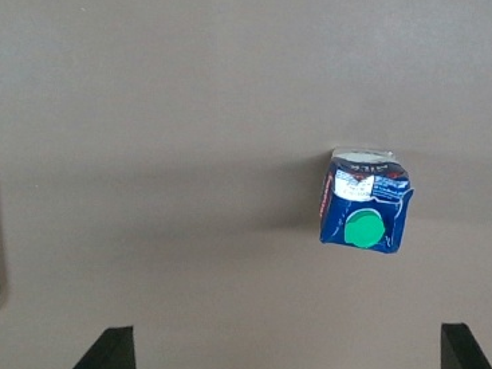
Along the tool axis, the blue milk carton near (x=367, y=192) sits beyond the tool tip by 0.27 m.
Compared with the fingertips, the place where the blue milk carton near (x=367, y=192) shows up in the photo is higher.
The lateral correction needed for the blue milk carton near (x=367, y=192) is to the right.
